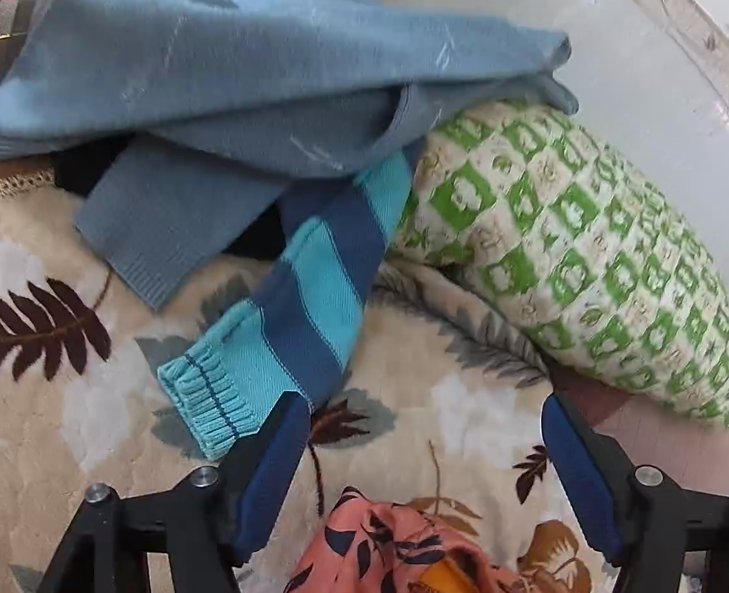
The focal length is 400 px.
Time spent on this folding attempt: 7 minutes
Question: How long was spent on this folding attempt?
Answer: 7 minutes

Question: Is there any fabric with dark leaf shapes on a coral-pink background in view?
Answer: Yes, near the bottom

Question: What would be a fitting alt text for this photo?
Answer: A two-fingered gripper hovers over knitwear and patterned fabrics on a leaf-print blanket.

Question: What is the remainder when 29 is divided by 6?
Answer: 5

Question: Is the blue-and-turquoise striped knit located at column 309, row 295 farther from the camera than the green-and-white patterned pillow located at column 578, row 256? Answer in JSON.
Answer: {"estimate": false}

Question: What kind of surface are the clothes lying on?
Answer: A beige blanket with a leaf pattern

